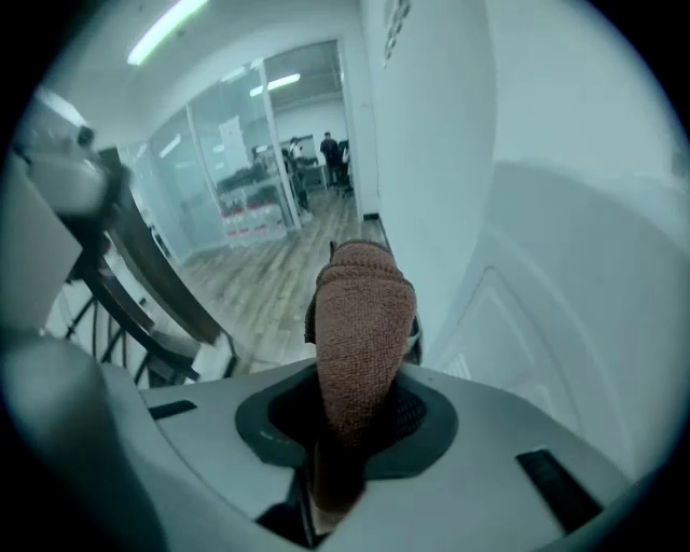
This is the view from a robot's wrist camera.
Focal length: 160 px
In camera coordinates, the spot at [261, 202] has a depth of 6.8 ft.
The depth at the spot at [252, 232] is 6.9 ft.
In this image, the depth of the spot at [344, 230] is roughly 6.6 ft.
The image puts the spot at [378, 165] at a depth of 4.8 ft.
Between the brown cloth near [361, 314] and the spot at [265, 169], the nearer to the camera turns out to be the brown cloth near [361, 314].
